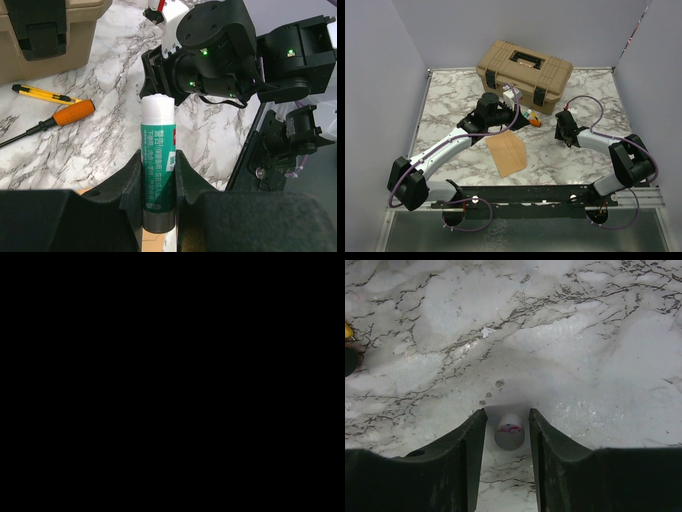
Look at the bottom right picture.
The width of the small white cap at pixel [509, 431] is 0.02 meters.
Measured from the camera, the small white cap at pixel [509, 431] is 0.13 meters away.
